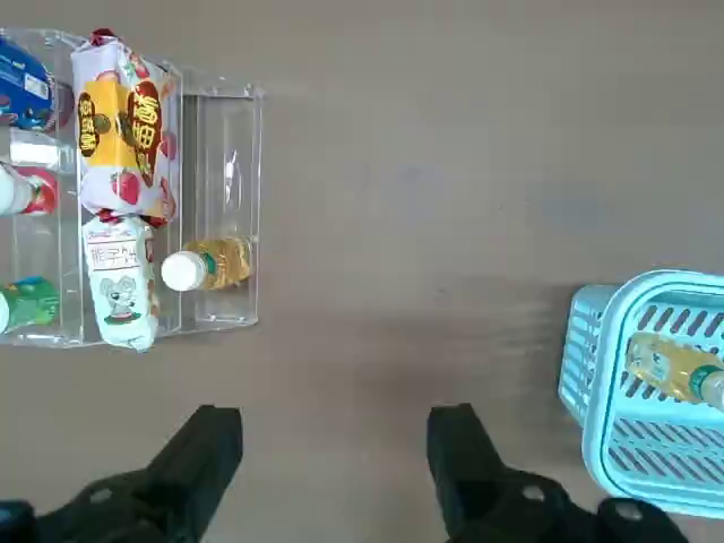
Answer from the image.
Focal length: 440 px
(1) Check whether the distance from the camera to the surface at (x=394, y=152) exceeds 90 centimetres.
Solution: no
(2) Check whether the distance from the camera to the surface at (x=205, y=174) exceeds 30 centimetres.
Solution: yes
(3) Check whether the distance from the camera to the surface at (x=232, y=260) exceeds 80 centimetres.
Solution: no
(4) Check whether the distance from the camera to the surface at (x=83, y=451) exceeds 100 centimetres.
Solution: no
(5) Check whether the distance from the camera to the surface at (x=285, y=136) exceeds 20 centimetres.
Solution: yes
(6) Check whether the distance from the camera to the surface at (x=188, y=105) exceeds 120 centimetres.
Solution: no
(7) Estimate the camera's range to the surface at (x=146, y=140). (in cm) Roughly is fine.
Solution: 46 centimetres
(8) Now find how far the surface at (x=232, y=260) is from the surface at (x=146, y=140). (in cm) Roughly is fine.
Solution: 16 centimetres
